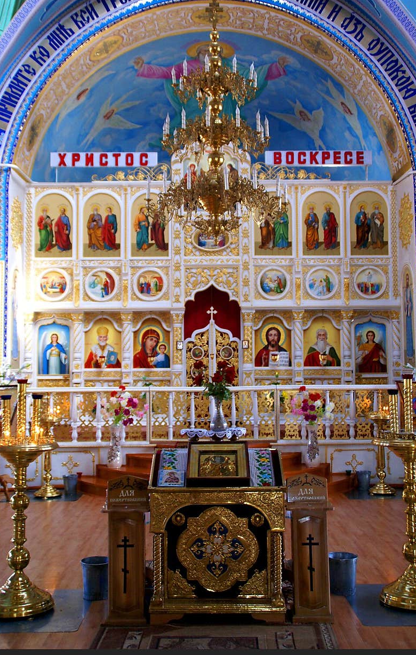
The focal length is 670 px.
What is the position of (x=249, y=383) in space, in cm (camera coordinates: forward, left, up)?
(1482, -91, -123)

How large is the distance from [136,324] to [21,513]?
980cm

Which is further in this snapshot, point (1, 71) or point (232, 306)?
point (232, 306)

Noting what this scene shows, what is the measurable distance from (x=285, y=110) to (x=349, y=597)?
13.8m

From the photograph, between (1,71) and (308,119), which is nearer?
(1,71)

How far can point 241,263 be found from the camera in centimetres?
1498

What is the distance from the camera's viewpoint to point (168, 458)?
5.79 metres

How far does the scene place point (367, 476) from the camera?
10359 mm

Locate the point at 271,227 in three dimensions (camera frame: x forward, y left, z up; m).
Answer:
(15.06, -1.42, 2.23)

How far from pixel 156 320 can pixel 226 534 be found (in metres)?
10.2

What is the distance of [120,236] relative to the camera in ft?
49.3

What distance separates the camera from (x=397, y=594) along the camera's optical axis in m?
5.43

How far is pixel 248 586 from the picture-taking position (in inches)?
207

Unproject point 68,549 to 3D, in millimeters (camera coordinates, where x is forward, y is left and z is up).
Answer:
(7337, 1508, -2385)

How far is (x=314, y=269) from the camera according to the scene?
15.0 metres

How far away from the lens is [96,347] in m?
15.2

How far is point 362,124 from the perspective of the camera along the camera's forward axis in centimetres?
1574

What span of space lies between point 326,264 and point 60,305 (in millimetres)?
5973

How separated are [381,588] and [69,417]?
26.3 ft

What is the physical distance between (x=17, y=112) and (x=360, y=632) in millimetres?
11758
